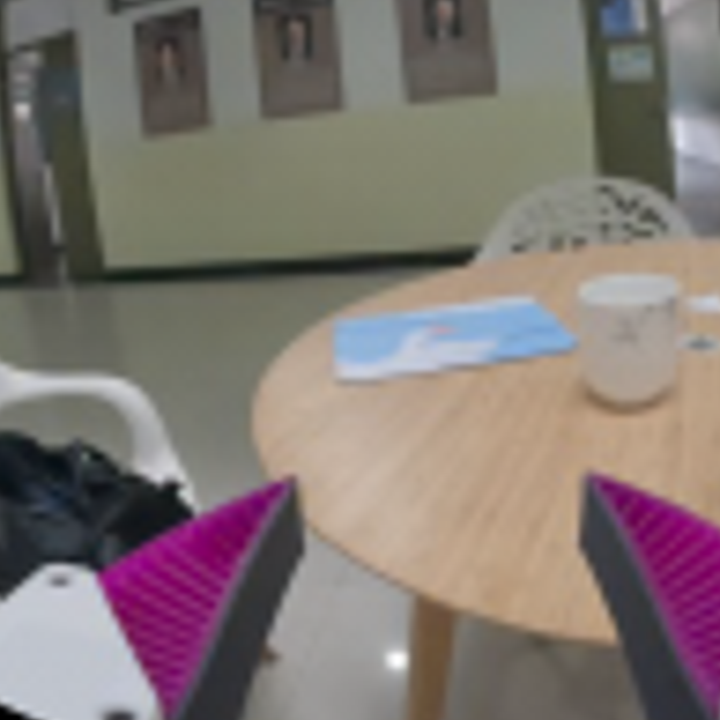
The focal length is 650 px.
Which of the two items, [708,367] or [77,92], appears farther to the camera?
[77,92]

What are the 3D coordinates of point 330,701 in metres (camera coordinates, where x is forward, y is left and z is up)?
(1.139, 0.076, -0.673)

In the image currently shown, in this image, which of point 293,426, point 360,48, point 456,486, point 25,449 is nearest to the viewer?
point 456,486

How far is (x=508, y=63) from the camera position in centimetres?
397.7

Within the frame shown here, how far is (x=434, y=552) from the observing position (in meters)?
0.398

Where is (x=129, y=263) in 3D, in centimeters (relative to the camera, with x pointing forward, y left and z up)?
(485.9, 182.2, 69.4)

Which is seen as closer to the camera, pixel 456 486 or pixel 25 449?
pixel 456 486

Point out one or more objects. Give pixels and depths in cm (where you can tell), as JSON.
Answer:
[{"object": "pale cup", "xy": [627, 345], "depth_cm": 50.4}, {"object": "round wooden table", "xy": [501, 493], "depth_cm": 45.0}, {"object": "white chair", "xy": [92, 389]}]

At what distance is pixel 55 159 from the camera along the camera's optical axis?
463.1cm

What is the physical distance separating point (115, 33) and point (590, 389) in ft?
15.681

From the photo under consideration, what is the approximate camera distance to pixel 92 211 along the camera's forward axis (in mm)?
4746

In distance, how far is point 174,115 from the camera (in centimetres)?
433.0

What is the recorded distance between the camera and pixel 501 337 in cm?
73.8

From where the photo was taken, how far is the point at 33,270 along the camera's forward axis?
16.691 feet

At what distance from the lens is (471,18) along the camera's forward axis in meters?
3.883

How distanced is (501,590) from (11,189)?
5565mm

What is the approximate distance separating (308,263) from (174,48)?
1.851 metres

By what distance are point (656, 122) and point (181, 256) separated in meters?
3.646
